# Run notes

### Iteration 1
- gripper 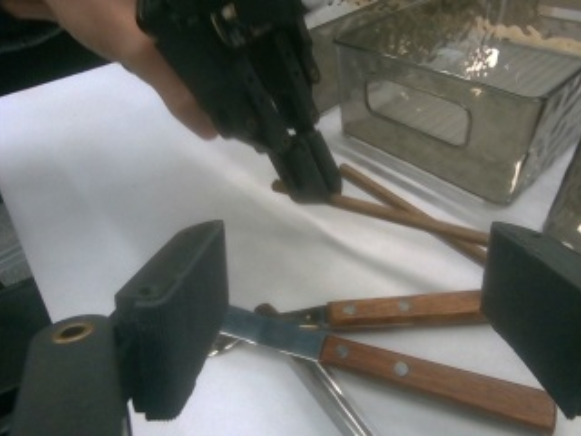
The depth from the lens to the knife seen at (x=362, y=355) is 6.8in.
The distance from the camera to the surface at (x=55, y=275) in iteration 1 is 10.1in.

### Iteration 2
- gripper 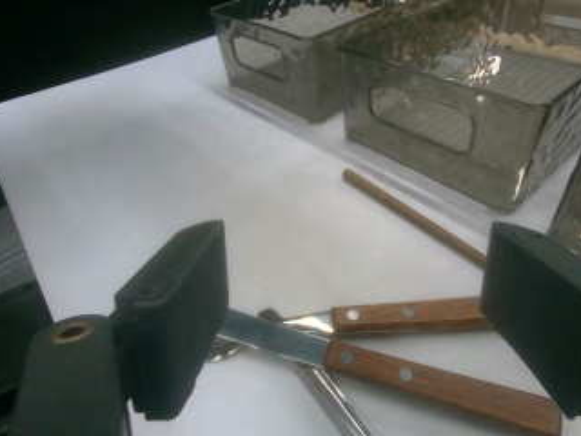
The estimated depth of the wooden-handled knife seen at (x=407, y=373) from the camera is 6.6in.
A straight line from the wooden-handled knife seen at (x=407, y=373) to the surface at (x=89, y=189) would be 10.9in long.
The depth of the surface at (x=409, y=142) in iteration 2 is 10.8in.

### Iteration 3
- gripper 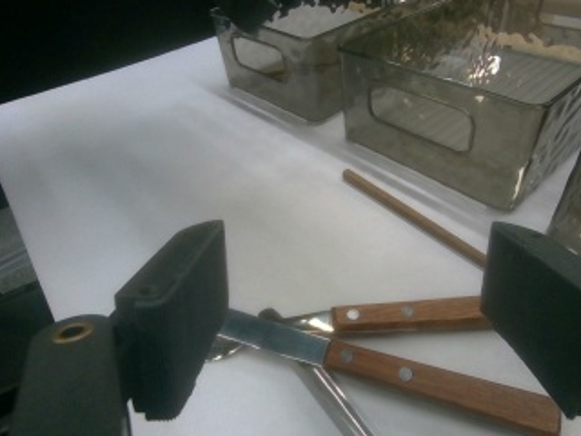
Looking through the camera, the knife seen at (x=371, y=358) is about 6.8in away.

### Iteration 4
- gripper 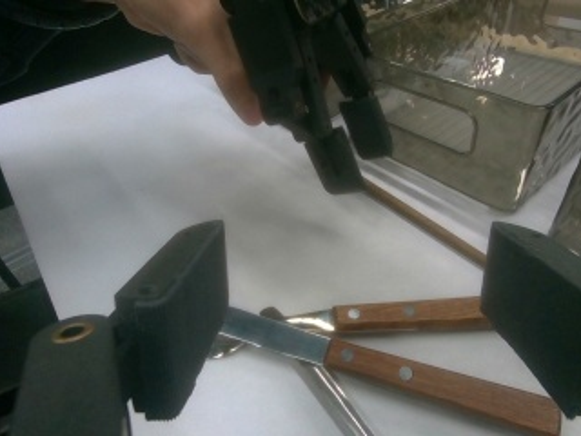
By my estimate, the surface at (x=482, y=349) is 7.2in from the camera.
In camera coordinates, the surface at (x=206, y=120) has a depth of 15.4in.
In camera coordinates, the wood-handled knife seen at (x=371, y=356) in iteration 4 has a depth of 6.9in.
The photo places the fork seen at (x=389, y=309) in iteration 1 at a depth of 7.4in.
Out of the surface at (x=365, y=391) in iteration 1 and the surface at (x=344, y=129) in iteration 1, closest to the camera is the surface at (x=365, y=391) in iteration 1.
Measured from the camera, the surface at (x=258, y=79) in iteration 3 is 15.4in away.
